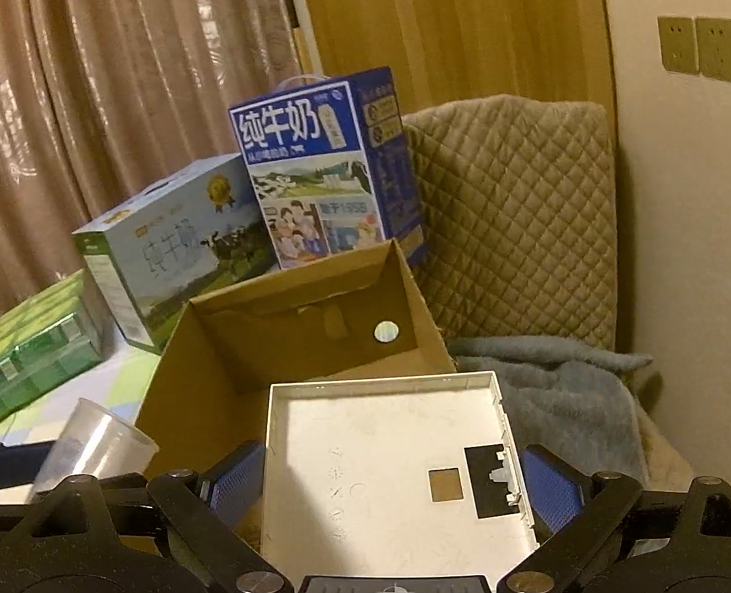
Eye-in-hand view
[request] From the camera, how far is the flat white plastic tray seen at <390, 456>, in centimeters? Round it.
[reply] Roughly 14 cm.
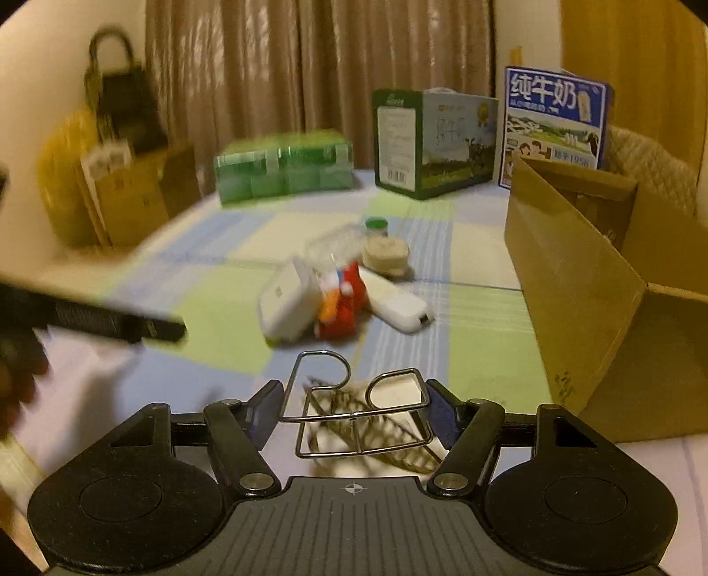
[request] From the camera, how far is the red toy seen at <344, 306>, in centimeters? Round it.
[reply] Roughly 28 cm.
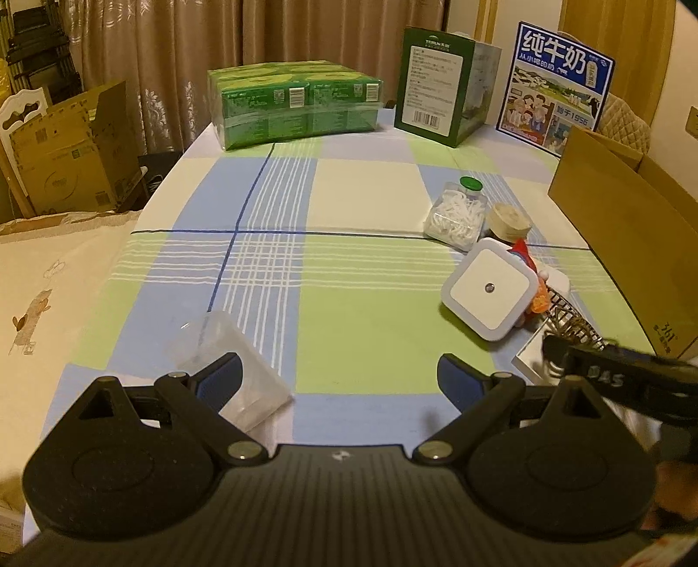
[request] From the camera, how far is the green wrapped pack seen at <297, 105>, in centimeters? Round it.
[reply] Roughly 44 cm.
